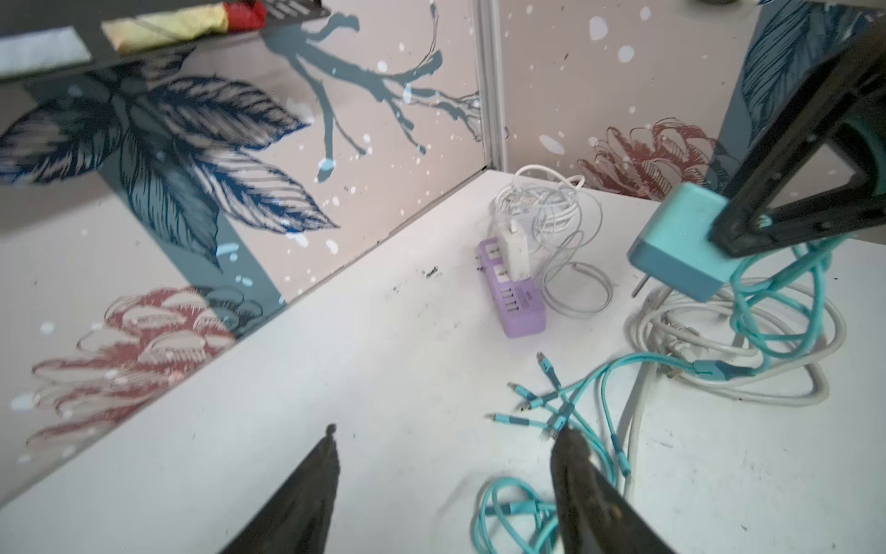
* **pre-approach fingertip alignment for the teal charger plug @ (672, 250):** 118 mm to the right and 26 mm up
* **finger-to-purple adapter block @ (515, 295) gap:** 300 mm
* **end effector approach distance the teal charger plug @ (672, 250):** 81 mm
